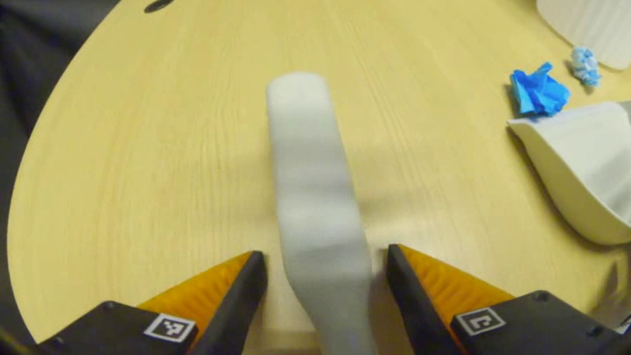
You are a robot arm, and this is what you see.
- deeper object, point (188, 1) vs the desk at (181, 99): Point (188, 1).
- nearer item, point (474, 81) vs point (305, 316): Point (305, 316).
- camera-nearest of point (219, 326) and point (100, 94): Point (219, 326).
